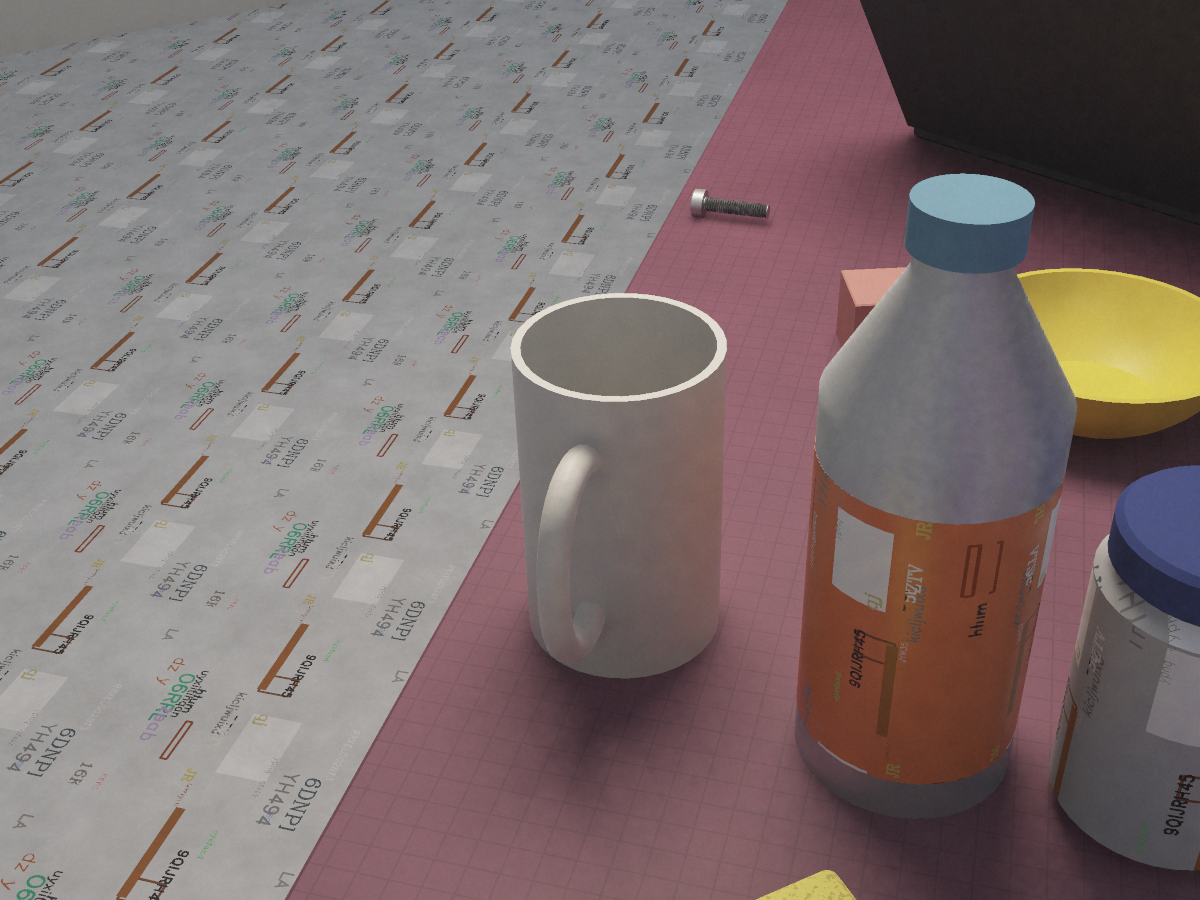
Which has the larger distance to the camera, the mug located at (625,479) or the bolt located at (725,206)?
the bolt
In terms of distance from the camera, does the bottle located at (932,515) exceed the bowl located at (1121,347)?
nope
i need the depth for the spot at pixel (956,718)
0.401 meters
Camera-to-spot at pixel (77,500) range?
1.733 meters
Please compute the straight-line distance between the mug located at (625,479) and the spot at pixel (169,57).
2.969 meters
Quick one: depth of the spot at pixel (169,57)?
3.104 meters
